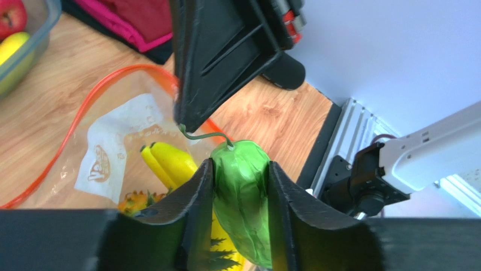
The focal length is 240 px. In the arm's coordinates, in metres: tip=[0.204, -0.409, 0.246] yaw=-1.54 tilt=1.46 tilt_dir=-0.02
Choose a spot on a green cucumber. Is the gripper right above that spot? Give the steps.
Green cucumber: pixel (244, 192)
Spot straight below the gripper: (242, 168)
Error right in the image ≈ -0.004 m
Error up in the image ≈ -0.019 m
Image right, in the arm's axes = (cos(yaw), sin(yaw)) = (cos(-1.54), sin(-1.54)) = (0.031, -1.000)
Image up, in the arm's axes = (-sin(yaw), cos(yaw)) = (1.000, 0.031)
Move = error right × image right + error up × image up = -0.004 × (0.031, -1.000) + (-0.019) × (1.000, 0.031) = (-0.019, 0.003) m
New position = tip + move = (0.204, -0.409) + (-0.019, 0.003) = (0.185, -0.406) m
Distance to move = √((-0.019)² + 0.003²) = 0.019 m
Lined up (within 0.02 m)? 0.019 < 0.02, so yes
